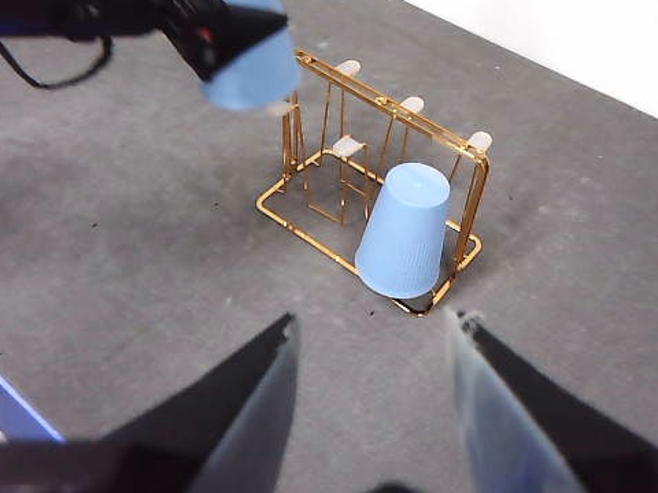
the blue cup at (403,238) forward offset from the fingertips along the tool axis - 36.2 cm
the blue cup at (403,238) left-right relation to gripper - Right
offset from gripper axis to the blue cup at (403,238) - 1.7 cm right; 14.1 cm down
